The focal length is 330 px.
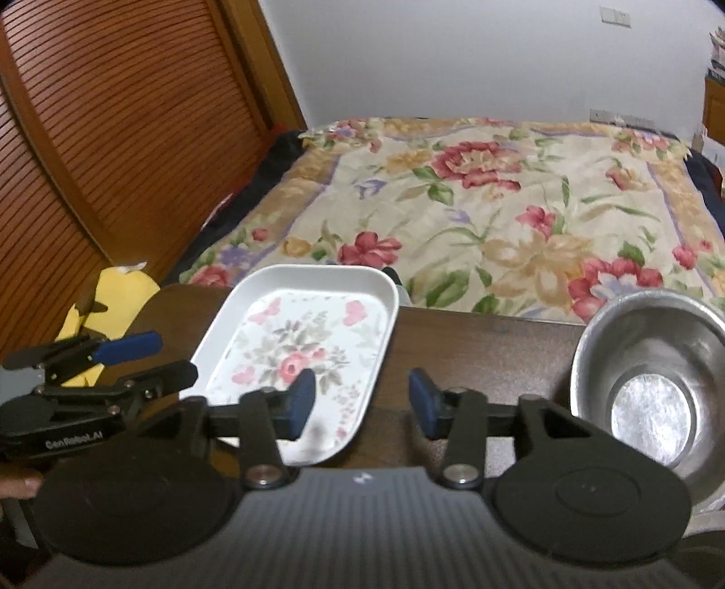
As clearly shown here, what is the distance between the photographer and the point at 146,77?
595mm

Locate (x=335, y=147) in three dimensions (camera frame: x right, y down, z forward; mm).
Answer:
(-94, -506, 1036)

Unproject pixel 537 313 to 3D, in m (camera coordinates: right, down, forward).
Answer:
(0.286, 0.024, 0.502)

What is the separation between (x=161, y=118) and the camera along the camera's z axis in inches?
27.00

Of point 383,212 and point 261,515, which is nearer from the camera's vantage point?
point 261,515

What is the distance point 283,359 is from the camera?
0.761 feet

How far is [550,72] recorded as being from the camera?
3.968ft

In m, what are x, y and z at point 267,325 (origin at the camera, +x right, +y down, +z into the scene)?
(-0.076, 0.021, 0.257)

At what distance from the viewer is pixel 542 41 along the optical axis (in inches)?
43.31

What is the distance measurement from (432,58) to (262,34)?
0.993 metres

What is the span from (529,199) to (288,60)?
69.35 inches

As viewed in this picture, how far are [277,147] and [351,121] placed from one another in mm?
312

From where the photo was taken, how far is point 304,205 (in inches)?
34.18

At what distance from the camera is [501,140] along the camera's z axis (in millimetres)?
889

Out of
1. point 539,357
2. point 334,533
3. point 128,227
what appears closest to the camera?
point 334,533

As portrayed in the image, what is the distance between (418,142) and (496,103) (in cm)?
90.2

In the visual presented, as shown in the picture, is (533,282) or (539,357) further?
(533,282)

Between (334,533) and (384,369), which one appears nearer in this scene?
(334,533)

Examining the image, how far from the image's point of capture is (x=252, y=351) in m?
0.244

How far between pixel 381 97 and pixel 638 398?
1.969m

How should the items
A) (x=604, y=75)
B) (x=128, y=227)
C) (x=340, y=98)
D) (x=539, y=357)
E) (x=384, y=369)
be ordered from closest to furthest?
(x=539, y=357) < (x=384, y=369) < (x=128, y=227) < (x=604, y=75) < (x=340, y=98)

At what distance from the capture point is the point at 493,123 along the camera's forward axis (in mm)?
976

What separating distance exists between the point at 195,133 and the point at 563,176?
102.4 centimetres
